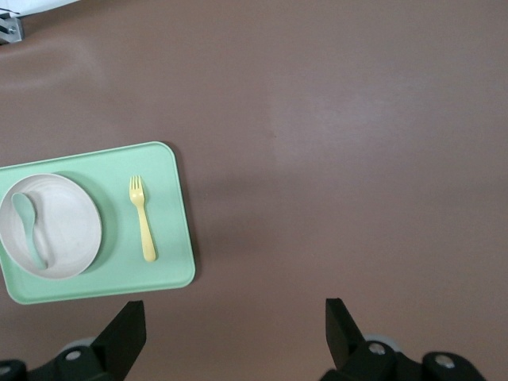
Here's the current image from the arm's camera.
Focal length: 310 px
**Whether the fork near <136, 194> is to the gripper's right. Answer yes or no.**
No.

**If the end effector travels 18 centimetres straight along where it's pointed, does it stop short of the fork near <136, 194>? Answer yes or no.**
Yes.

